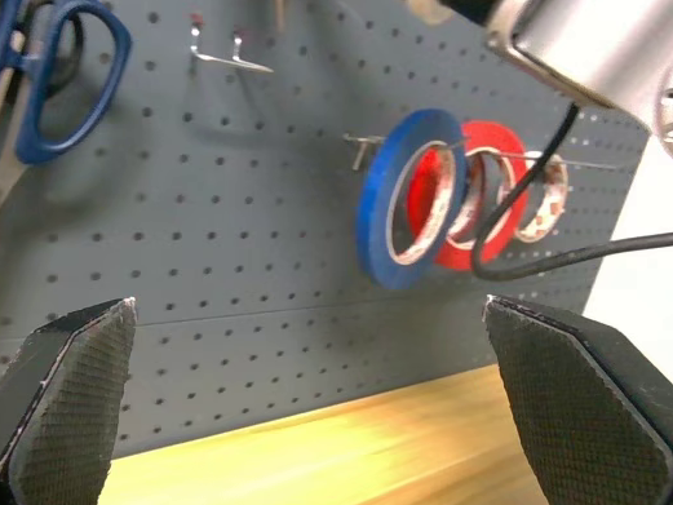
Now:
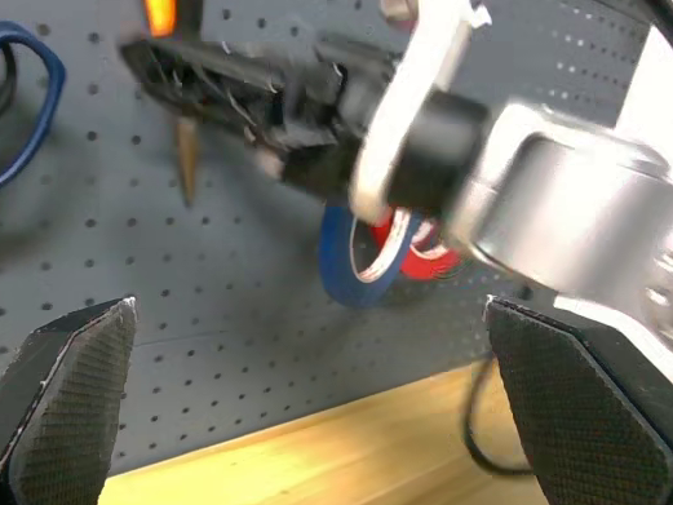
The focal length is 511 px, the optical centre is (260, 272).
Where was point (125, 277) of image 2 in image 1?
[170, 252]
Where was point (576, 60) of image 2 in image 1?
hidden
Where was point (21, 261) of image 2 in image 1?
[74, 230]
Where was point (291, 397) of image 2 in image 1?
[324, 383]
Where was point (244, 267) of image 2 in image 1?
[285, 249]
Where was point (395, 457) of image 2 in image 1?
[428, 446]
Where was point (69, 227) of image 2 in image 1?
[120, 200]
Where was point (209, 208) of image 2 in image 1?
[253, 188]
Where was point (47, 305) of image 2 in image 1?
[95, 275]
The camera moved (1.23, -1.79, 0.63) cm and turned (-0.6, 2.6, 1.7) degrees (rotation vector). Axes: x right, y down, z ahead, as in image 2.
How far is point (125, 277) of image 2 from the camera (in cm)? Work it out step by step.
In image 1: (170, 252)
Lens distortion: small
Corrected for the turn = (170, 252) rotated by (0.6, -2.6, -1.7) degrees = (145, 249)
Shift in y = 249 - 277 = -28 px
Pixels from centre = 249 - 272 = -23 px
Depth = (focal length * move down - pixels from centre * move ahead) / shift = (511 * (-1.79) - (-23) * 0.63) / (-28) = (-914.69 - (-14.49)) / (-28) = -900.2 / (-28) = 32.1 cm
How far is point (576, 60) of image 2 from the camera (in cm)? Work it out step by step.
In image 1: hidden, so can't triangulate
Estimated depth ≈ 51.7 cm
